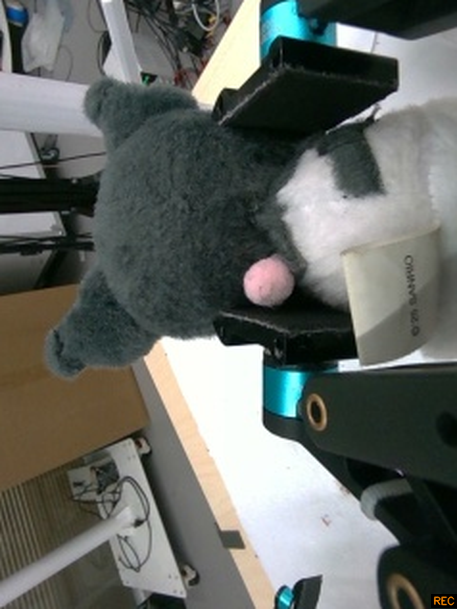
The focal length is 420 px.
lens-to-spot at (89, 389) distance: 6 ft
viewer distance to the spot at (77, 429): 6 ft
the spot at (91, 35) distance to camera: 5 ft
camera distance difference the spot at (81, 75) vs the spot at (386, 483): 5 ft
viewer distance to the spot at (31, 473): 5 ft
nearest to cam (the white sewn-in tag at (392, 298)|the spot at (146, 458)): the white sewn-in tag at (392, 298)
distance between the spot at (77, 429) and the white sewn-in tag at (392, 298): 6 ft
